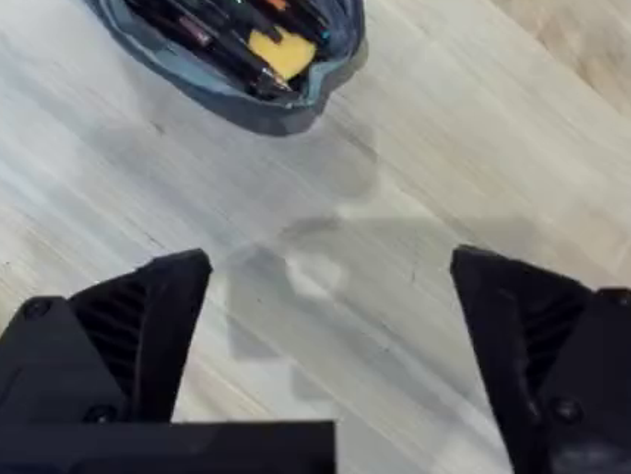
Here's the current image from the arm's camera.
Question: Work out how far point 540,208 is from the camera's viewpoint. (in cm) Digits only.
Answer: 37.3

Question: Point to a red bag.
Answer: not found

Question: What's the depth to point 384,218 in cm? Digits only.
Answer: 37.2

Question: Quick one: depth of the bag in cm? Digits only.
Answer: 31.8

